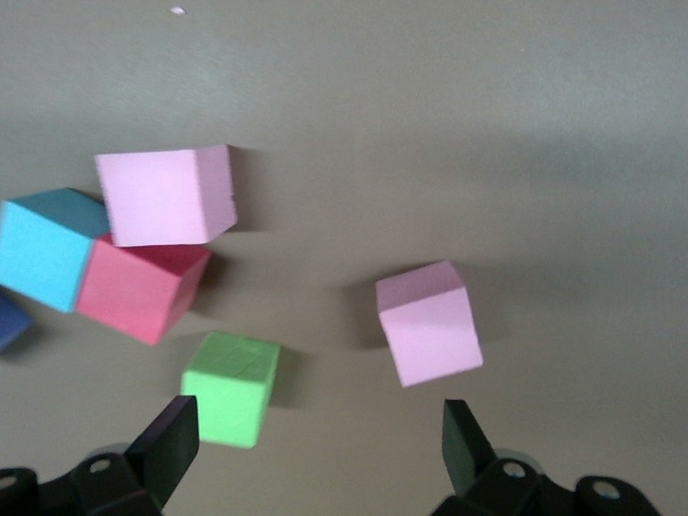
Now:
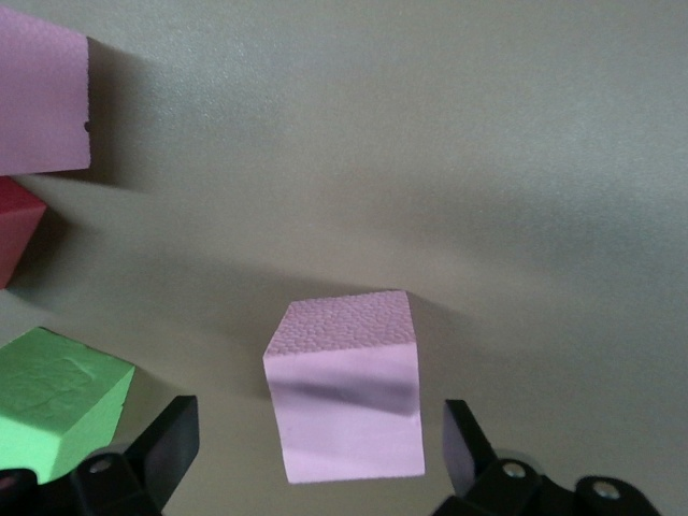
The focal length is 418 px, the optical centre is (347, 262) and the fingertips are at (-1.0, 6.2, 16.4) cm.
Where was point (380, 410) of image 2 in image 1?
[449, 331]
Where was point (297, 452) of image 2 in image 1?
[406, 365]
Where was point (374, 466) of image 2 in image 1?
[452, 365]
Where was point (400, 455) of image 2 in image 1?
[466, 356]
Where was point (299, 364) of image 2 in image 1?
[399, 313]
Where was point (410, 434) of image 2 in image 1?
[470, 342]
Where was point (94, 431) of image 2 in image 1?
[269, 386]
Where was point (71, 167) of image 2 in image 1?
[225, 227]
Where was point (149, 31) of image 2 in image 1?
[265, 133]
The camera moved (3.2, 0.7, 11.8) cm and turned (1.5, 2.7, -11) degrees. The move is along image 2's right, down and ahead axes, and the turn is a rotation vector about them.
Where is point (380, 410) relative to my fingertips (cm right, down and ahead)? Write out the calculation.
In image 1: (449, 331)
Lens distortion: small
Corrected for the turn = (449, 331) rotated by (-1.5, -2.7, 11) degrees = (413, 358)
Parallax in y = 358 - 410 = -52 px
Pixels from centre = 358 - 262 = 96 px
Depth = (focal length × move down - pixels from centre × move ahead) / parallax = (418 × 0.7 - 96 × 11.8) / (-52) = (292.6 - 1132.8) / (-52) = -840.2 / (-52) = 16.2 cm
Right of the camera = (x - centre x) × depth / focal length = (380 - 347) × 16.2 / 418 = 1.3 cm
Down from the camera = (y - centre y) × depth / focal length = (410 - 262) × 16.2 / 418 = 5.7 cm
From the fingertips = (right, down, depth) - fingertips = (1.3, 5.7, 16.2) - (-1.0, 6.2, 16.4) = (2.3, -0.5, -0.2) cm
If I closed now, would that point be between the fingertips? maybe
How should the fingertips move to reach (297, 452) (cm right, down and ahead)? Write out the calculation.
In image 1: (406, 365)
Lens distortion: small
Corrected for the turn = (406, 365) rotated by (-1.5, -2.7, 11) degrees = (365, 384)
Parallax in x = 365 - 297 = 68 px
Pixels from centre = 365 - 347 = 18 px
Depth = (focal length × move right - pixels from centre × move ahead) / parallax = (418 × 3.2 - 18 × 11.8) / 68 = (1337.6 - 212.4) / 68 = 1125.2 / 68 = 16.5 cm
Right of the camera = (x - centre x) × depth / focal length = (297 - 347) × 16.5 / 418 = -2.0 cm
Down from the camera = (y - centre y) × depth / focal length = (452 - 262) × 16.5 / 418 = 7.5 cm
From the fingertips = (right, down, depth) - fingertips = (-2.0, 7.5, 16.5) - (-1.0, 6.2, 16.4) = (-1.0, 1.3, 0.1) cm
If I closed now, would that point be between the fingertips? maybe
